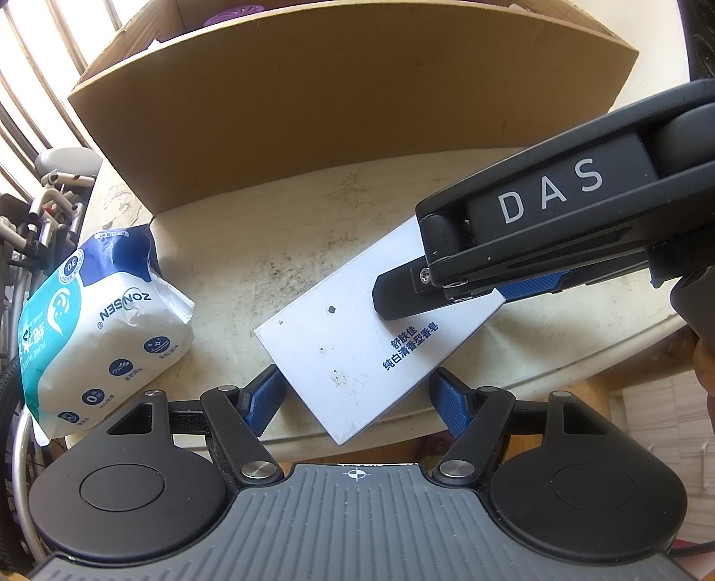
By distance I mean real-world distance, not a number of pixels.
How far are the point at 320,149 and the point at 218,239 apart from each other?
0.082 m

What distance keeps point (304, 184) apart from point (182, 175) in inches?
3.08

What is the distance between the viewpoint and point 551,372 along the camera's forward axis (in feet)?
0.521

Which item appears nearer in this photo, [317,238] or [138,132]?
[138,132]

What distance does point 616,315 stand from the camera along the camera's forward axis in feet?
0.553

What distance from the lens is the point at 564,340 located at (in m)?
0.164

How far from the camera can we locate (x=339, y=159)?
198 mm

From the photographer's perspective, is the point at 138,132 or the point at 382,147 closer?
the point at 138,132

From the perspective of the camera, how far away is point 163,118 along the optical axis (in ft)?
0.419

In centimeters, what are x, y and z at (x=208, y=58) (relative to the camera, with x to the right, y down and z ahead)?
(-6.6, -10.3, 10.6)

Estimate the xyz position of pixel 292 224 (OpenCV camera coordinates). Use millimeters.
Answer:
(-41, -43, 192)

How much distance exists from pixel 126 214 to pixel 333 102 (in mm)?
173

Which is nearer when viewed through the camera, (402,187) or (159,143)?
(159,143)

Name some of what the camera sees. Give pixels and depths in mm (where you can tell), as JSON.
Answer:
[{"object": "white soap box", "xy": [357, 339]}, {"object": "blue-and-white Zonsen wipes pack", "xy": [98, 330]}, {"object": "large open cardboard box", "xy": [349, 98], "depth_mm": 153}]

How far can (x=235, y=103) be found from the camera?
13.7cm

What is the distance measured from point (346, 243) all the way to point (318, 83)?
0.090m

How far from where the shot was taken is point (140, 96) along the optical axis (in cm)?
10.9

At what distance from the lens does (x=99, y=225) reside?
198mm
